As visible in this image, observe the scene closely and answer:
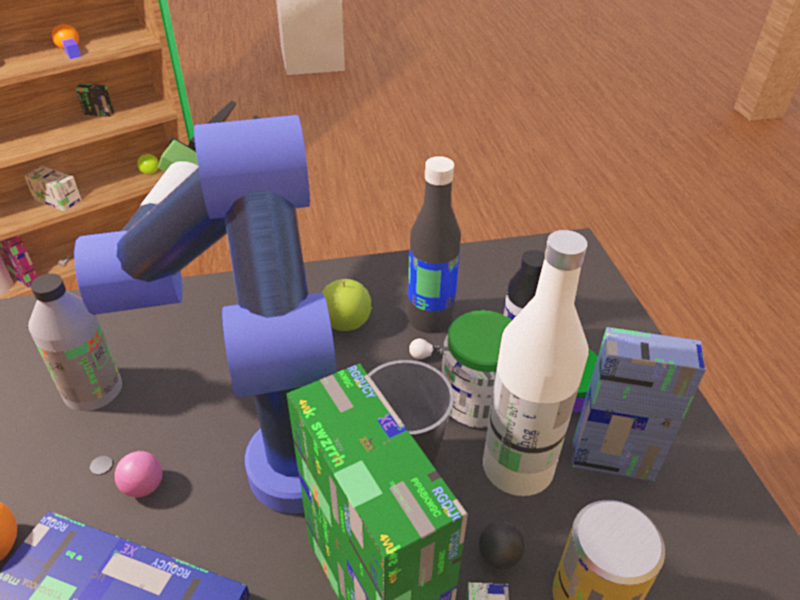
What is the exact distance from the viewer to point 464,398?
0.75 m

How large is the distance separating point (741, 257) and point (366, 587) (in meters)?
2.02

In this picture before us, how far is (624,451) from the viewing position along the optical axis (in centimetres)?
71.1

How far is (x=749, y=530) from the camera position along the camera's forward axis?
0.69 meters

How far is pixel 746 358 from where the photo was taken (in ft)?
6.10

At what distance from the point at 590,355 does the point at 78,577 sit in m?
0.58

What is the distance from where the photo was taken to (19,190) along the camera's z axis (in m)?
1.99

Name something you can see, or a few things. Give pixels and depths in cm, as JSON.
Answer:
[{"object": "bottle", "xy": [73, 346], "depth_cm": 72.9}]

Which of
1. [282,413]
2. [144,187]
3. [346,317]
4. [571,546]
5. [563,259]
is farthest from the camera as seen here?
[144,187]

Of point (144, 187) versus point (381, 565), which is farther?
point (144, 187)

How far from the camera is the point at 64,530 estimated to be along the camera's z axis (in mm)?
663

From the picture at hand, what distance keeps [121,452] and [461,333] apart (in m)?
0.39

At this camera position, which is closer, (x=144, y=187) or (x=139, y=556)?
(x=139, y=556)

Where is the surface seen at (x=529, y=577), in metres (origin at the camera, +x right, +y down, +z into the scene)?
(0.122, 0.261, 0.656)

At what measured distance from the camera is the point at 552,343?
58.4cm

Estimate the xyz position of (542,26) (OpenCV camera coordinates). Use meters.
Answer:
(0.723, -1.387, 3.538)

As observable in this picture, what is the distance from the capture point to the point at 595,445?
2.344ft

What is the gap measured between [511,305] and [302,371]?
319 mm
